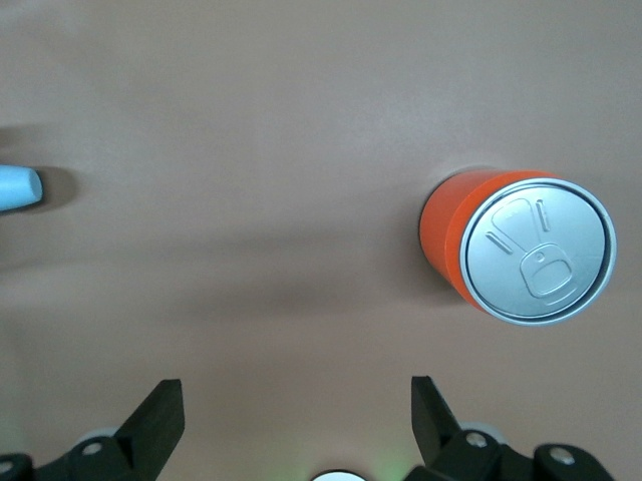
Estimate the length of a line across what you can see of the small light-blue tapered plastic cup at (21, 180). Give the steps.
Actual span ≈ 5.9 cm
Edge pixels: (21, 166), (21, 206)
Span in the image = 206 - 166 = 40 px
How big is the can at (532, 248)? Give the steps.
Actual span ≈ 24.6 cm
Edge pixels: (429, 197), (605, 285)
Span in the image = sqrt((605 - 429)^2 + (285 - 197)^2) = 197 px
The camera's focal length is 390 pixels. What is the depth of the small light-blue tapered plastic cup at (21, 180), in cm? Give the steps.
Depth = focal length * actual span / span in the image = 390 * 5.9 / 40 = 57.5 cm
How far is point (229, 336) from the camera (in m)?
0.681
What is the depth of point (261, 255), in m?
0.649
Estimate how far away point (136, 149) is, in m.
0.628
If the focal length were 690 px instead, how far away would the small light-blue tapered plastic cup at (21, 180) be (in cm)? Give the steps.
Depth = focal length * actual span / span in the image = 690 * 5.9 / 40 = 101.8 cm
